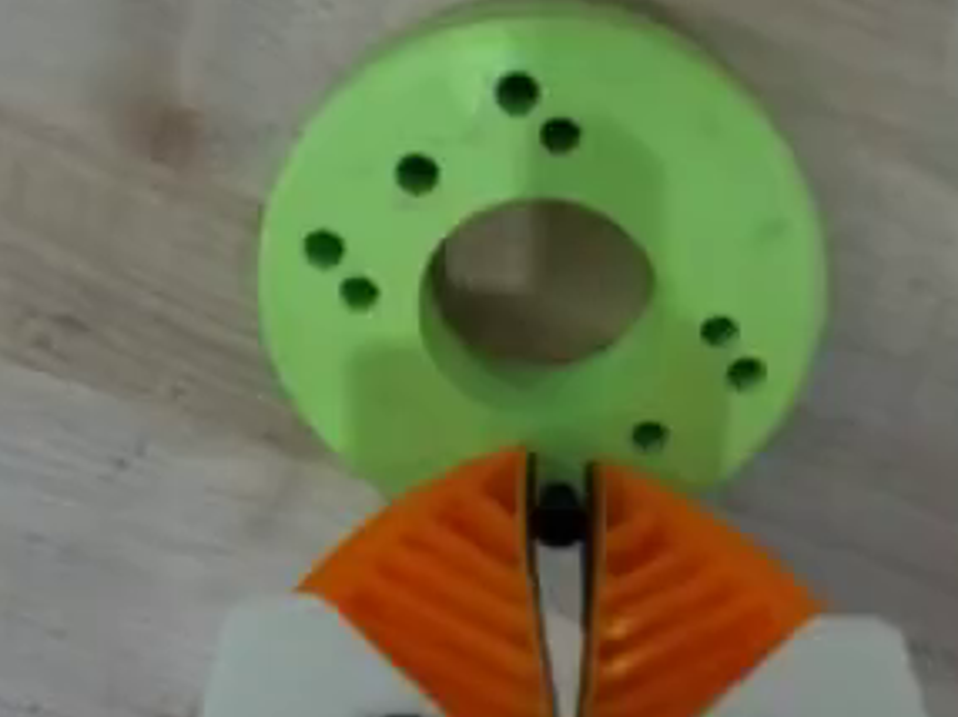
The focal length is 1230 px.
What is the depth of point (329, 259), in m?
0.189
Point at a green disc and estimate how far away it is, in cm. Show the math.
Position in the image: (537, 102)
Opposite edges: (262, 246), (821, 240)
Size in the image = √((821 − 262)² + (246 − 240)²) = 559 px
Actual size ≈ 8.4 cm
Depth = focal length × actual size ÷ size in the image = 1230 × 8.4 ÷ 559 = 18.5 cm
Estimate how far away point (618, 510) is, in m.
0.187
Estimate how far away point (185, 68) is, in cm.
19.3
